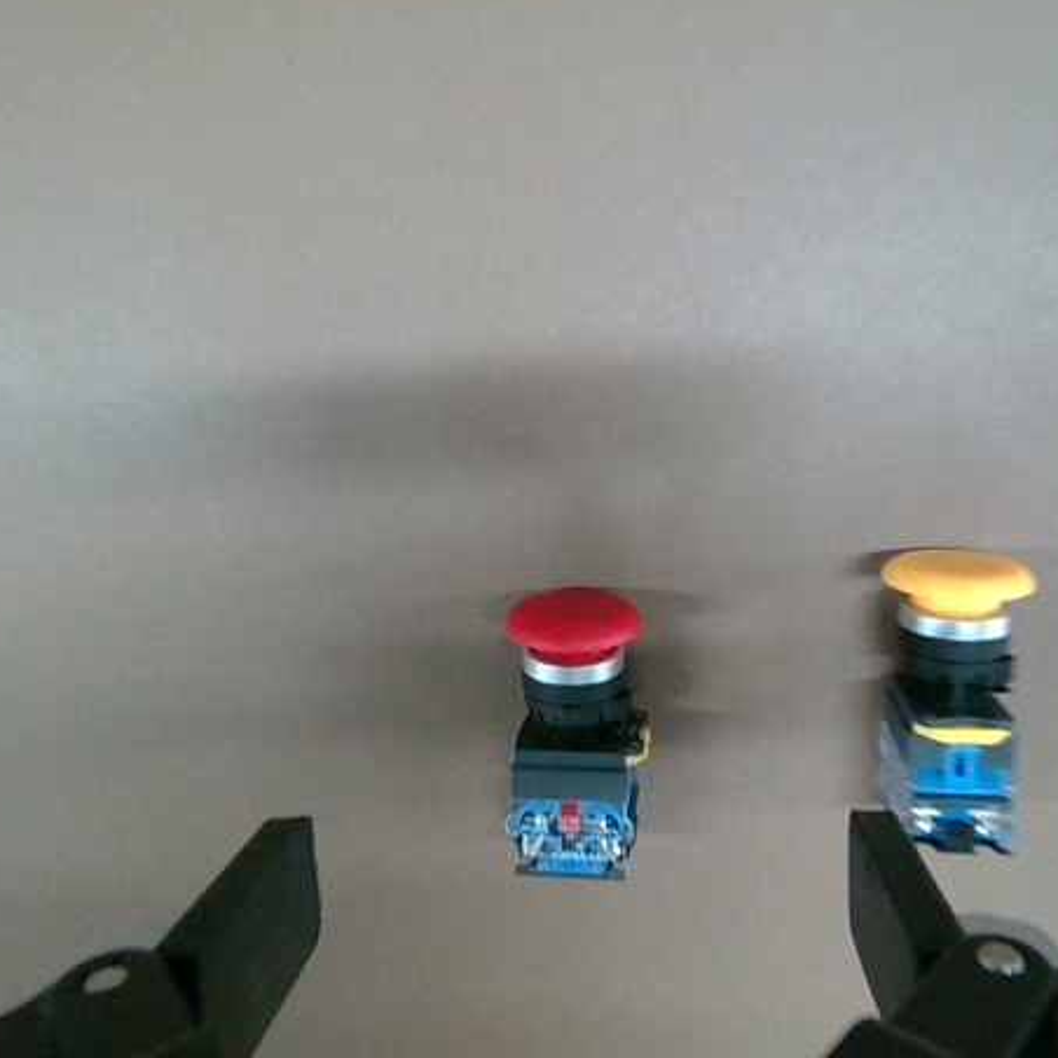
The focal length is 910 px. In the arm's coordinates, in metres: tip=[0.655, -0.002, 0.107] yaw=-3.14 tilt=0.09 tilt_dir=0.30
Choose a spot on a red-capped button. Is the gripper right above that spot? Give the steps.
Red-capped button: pixel (572, 626)
Going straight down, the gripper lands at: (628, 670)
Offset right in the image ≈ -0.014 m
Offset up in the image ≈ 0.014 m
Image right, in the arm's axes = (cos(yaw), sin(yaw)) = (cos(-3.14), sin(-3.14)) = (-1.000, -0.002)
Image up, in the arm's axes = (-sin(yaw), cos(yaw)) = (0.002, -1.000)
Move = offset right · image right + offset up · image up = -0.014 · (-1.000, -0.002) + 0.014 · (0.002, -1.000) = (0.014, -0.014) m
Goal = tip + move = (0.655, -0.002) + (0.014, -0.014) = (0.669, -0.016) m
Distance to move = √(0.014² + (-0.014)²) = 0.01980 m
Lined up (within 0.02 m)? 0.01980 < 0.02, so yes
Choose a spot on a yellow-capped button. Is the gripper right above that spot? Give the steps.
Yellow-capped button: pixel (946, 584)
Going straight down, the gripper lands at: (628, 670)
Offset right in the image ≈ 0.084 m
Offset up in the image ≈ 0.026 m
Image right, in the arm's axes = (cos(yaw), sin(yaw)) = (cos(-3.14), sin(-3.14)) = (-1.000, -0.002)
Image up, in the arm's axes = (-sin(yaw), cos(yaw)) = (0.002, -1.000)
Move = offset right · image right + offset up · image up = 0.084 · (-1.000, -0.002) + 0.026 · (0.002, -1.000) = (-0.084, -0.026) m
Goal = tip + move = (0.655, -0.002) + (-0.084, -0.026) = (0.571, -0.028) m
Distance to move = √((-0.084)² + (-0.026)²) = 0.088 m
Lined up (within 0.02 m)? 0.088 ≥ 0.02, so no
